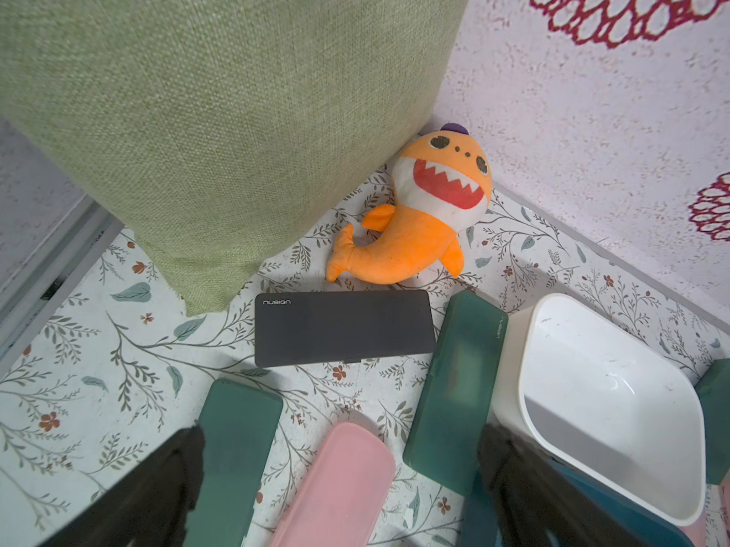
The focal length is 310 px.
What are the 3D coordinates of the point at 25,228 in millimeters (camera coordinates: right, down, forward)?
(-340, -43, 288)

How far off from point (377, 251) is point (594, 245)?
0.396m

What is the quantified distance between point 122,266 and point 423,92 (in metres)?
0.330

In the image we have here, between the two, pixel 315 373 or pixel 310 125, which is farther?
pixel 315 373

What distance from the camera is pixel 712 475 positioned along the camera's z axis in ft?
1.312

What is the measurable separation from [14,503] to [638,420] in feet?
2.131

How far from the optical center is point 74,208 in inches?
13.05

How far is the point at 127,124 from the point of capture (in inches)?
5.12

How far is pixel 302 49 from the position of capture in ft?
0.483

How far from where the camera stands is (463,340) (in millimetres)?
356

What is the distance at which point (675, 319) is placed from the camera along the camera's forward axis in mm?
493

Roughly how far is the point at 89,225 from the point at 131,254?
0.076 metres

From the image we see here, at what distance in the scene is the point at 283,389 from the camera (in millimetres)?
303

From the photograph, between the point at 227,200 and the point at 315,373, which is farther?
the point at 315,373

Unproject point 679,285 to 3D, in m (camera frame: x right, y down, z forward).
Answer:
(0.517, 0.018, 0.531)

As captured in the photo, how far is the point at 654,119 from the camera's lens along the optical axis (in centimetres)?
36.4

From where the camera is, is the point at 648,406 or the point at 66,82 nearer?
the point at 66,82
